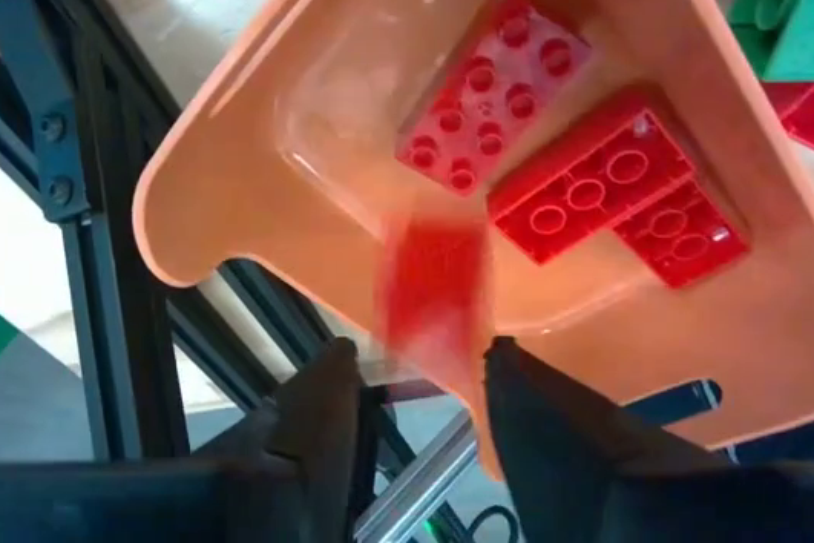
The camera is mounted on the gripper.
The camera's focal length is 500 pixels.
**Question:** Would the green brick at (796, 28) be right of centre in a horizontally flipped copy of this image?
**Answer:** no

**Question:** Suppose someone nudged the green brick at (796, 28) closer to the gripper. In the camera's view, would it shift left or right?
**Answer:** left

